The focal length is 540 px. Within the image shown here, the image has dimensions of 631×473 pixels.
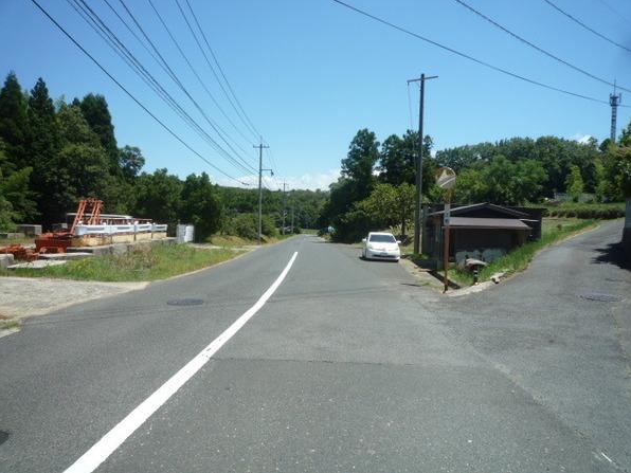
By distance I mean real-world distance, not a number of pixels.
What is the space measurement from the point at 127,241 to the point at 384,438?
22286mm

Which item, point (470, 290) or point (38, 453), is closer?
point (38, 453)

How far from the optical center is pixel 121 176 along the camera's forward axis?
197 feet

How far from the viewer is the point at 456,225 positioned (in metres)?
26.2

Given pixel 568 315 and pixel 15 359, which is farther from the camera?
pixel 568 315

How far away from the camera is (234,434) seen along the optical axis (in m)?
4.50

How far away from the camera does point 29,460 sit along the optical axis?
3.96m

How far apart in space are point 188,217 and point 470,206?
29.6 m

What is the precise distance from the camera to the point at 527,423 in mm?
4900

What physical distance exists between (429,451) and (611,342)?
520 centimetres

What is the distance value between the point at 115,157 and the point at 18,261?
156ft

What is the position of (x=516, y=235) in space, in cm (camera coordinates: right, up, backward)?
(1070, 6, -2856)

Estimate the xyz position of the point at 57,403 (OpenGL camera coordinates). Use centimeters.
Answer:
(-246, -160, -513)

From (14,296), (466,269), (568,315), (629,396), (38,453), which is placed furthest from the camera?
(466,269)

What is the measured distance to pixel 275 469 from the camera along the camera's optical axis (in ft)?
12.8

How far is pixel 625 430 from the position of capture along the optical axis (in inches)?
191

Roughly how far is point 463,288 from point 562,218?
3779cm

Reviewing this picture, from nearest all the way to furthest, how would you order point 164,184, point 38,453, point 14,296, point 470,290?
point 38,453
point 14,296
point 470,290
point 164,184

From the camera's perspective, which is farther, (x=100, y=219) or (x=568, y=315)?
(x=100, y=219)

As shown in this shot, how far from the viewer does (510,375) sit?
6.47 m

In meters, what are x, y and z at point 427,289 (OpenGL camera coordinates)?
(3.24, -1.53, -15.53)

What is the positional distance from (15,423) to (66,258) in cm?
1432

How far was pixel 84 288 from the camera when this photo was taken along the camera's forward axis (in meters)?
13.7
